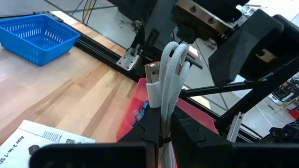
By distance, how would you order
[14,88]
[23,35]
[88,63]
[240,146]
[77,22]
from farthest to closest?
[77,22] → [88,63] → [23,35] → [14,88] → [240,146]

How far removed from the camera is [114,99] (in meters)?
0.414

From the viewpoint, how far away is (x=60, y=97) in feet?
1.090

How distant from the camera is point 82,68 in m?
0.444

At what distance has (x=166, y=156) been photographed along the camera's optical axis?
0.094 m

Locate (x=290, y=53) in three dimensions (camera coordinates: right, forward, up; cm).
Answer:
(13.0, 13.9, 2.9)

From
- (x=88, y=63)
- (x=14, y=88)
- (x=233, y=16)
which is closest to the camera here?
(x=233, y=16)

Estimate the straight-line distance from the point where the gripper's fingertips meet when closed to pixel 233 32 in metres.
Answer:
0.100

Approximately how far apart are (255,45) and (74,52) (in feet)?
1.608

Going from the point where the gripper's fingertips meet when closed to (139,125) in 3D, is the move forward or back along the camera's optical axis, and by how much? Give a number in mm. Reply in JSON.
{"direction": "back", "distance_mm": 37}

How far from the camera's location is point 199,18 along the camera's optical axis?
0.476 ft

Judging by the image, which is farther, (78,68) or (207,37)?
(78,68)

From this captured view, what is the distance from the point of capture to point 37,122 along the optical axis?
268 millimetres

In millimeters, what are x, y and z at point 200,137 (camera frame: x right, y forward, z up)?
(20, 61, -21)

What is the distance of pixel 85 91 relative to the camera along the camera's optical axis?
381 millimetres

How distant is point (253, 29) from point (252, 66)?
0.052 meters

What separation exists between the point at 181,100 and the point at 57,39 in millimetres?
424

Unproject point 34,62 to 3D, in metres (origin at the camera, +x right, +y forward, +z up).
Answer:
(-0.276, 0.356, 0.053)

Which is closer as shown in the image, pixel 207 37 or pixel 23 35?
pixel 207 37

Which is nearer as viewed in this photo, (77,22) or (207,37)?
(207,37)

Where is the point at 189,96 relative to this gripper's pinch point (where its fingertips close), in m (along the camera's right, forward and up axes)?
(0.130, 0.435, -0.021)

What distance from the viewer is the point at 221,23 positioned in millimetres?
141

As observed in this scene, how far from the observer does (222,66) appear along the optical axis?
117mm

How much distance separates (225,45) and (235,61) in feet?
0.093

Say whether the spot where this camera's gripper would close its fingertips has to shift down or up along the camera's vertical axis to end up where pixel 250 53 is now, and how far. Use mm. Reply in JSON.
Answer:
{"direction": "up", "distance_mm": 47}

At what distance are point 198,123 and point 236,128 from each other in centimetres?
54.7

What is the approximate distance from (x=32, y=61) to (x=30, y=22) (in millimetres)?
116
